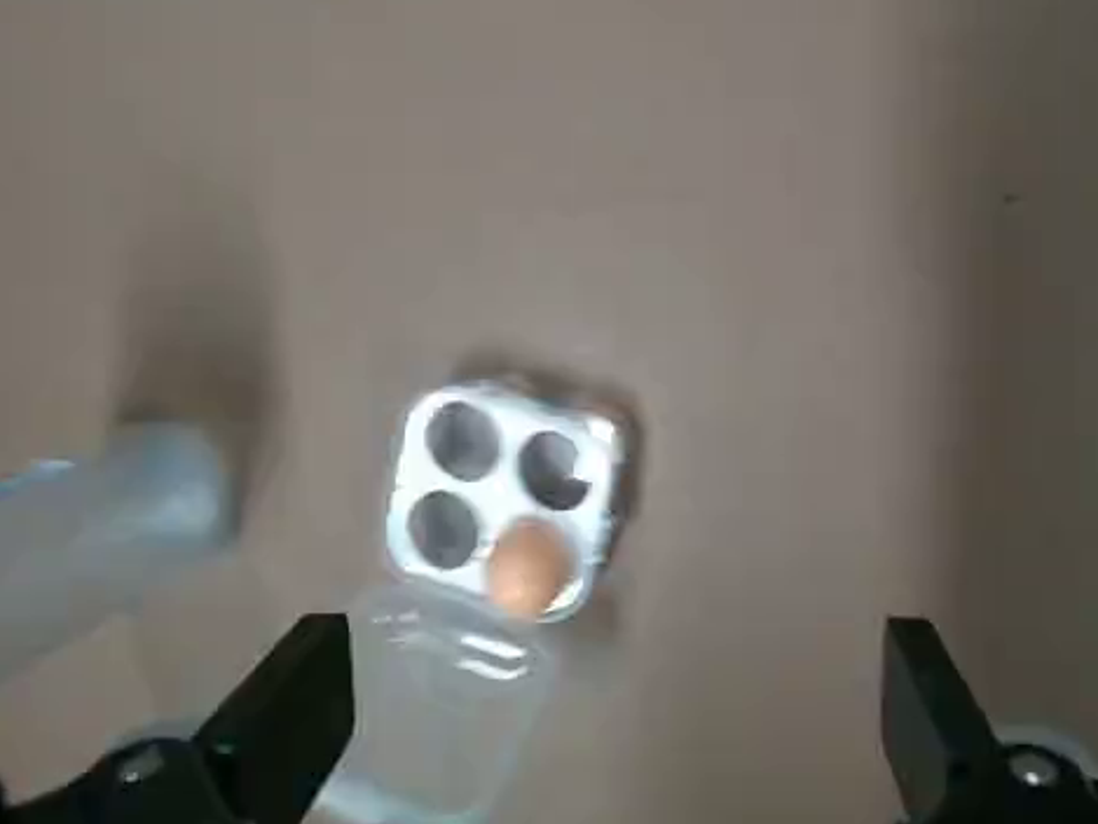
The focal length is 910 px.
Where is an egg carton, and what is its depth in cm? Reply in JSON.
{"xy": [492, 452], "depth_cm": 44.5}
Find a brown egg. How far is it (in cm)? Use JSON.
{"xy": [530, 567], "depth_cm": 41.7}
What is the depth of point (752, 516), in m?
0.446
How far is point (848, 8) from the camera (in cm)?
40.7
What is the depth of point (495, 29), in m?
0.437
